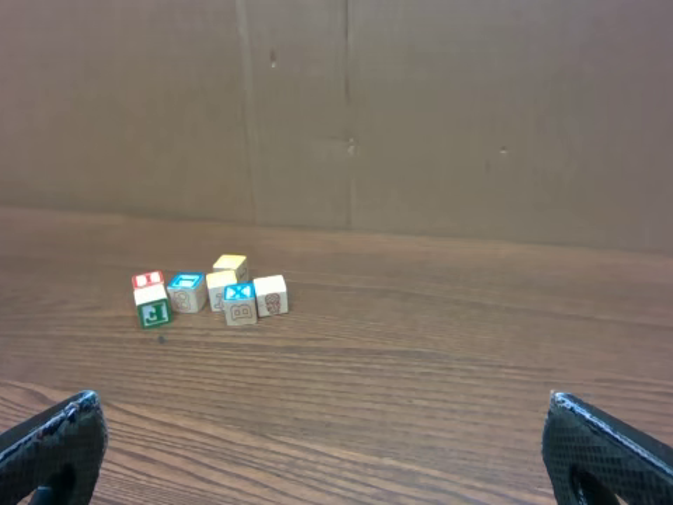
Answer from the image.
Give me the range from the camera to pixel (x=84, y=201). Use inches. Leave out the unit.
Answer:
30.7
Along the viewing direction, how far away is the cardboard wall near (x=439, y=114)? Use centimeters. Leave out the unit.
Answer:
55.8
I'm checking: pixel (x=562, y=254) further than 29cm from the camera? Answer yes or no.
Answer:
yes
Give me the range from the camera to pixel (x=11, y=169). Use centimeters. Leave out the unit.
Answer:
80.1
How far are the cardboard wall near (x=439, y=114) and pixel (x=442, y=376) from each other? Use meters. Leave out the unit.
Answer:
0.328
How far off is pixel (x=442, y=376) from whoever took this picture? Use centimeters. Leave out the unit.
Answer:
37.6
